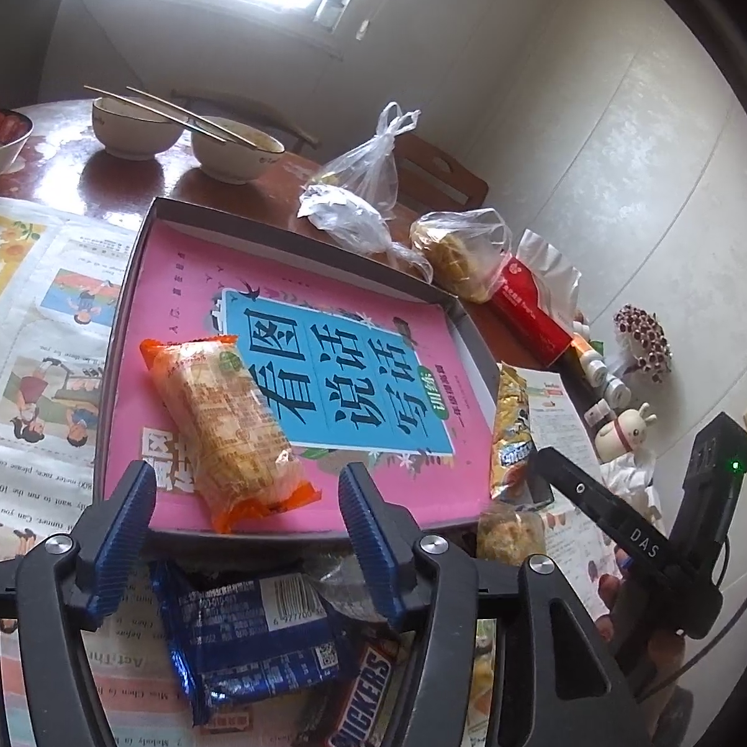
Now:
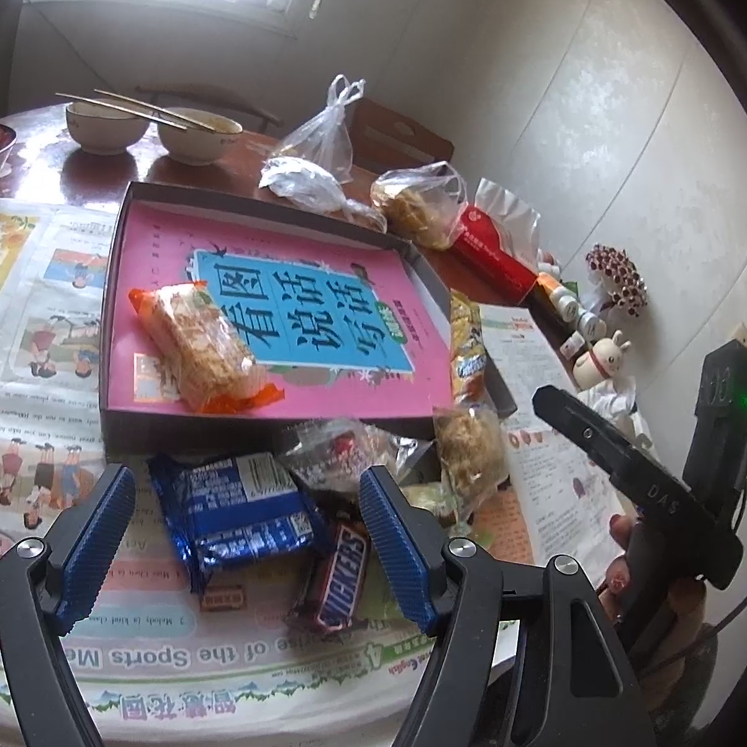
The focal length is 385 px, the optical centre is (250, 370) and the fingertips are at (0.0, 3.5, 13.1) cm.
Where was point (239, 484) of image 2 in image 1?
[261, 610]
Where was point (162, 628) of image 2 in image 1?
out of view
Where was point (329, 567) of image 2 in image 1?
[349, 693]
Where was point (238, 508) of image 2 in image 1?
[256, 639]
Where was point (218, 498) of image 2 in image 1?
[235, 628]
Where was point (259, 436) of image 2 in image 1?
[289, 550]
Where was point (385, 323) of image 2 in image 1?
[427, 394]
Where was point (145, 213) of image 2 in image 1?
[169, 236]
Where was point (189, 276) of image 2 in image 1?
[215, 323]
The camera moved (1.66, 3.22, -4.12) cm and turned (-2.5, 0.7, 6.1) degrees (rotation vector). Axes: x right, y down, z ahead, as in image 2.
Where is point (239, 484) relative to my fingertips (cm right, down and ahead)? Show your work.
Match in image 1: (261, 610)
Lens distortion: too large to triangulate
Depth ≈ 16.8 cm
Right of the camera = (x − centre x) × depth / focal length = (239 − 250) × 16.8 / 385 = -0.5 cm
Down from the camera = (y − centre y) × depth / focal length = (484 − 370) × 16.8 / 385 = 5.0 cm
From the fingertips = (right, down, depth) − fingertips = (-0.5, 5.0, 16.8) − (0.0, 3.5, 13.1) = (-0.5, 1.5, 3.7) cm
Is that point where the fingertips would close? no
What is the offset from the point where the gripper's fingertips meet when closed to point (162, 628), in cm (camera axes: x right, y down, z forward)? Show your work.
Match in image 1: out of view, so can't triangulate
Depth ≈ 13.5 cm
Right of the camera ≈ -3.8 cm
Down from the camera ≈ 11.1 cm
From the fingertips = (right, down, depth) − fingertips = (-3.8, 11.1, 13.5) − (0.0, 3.5, 13.1) = (-3.8, 7.6, 0.4) cm
Is that point where the fingertips would close? no
